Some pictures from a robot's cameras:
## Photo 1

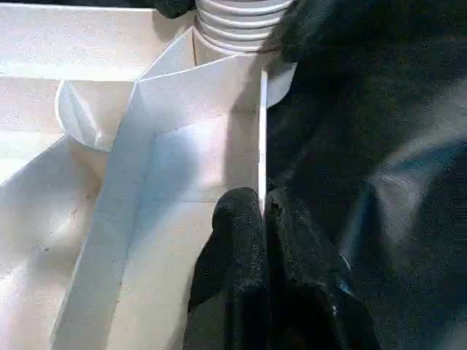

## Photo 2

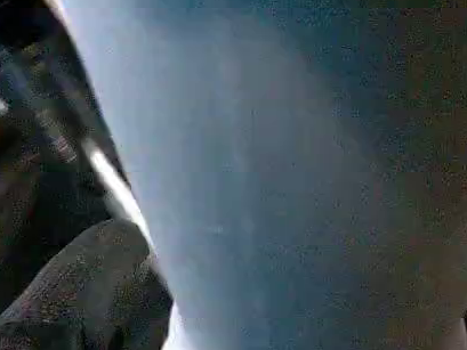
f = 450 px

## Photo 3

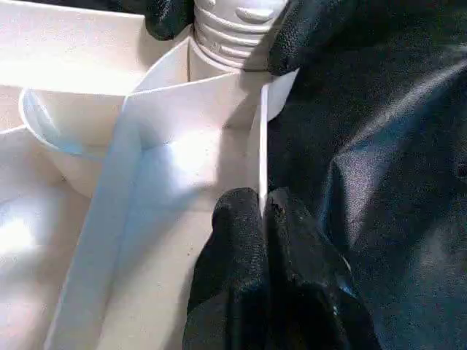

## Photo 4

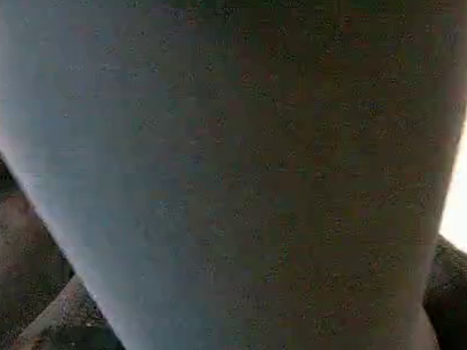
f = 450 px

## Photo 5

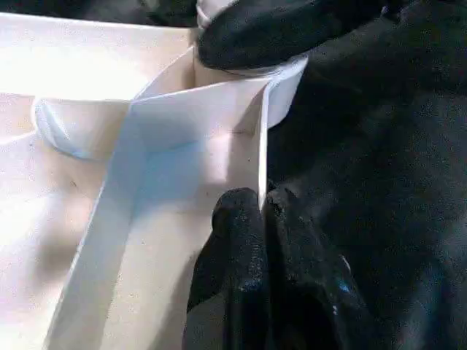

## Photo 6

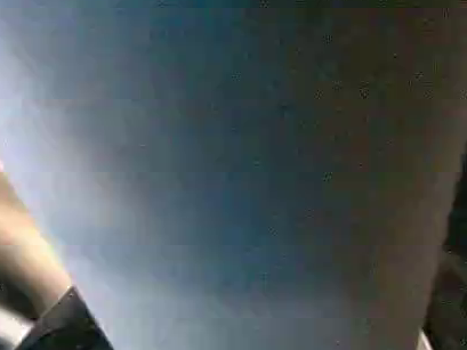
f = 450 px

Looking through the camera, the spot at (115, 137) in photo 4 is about 4.1 cm away.
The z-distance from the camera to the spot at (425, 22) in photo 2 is 3.7 cm.
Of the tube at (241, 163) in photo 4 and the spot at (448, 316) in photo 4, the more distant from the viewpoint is the spot at (448, 316) in photo 4.
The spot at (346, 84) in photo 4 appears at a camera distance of 3.9 cm.
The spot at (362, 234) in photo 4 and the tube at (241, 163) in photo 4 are 1.6 cm apart.
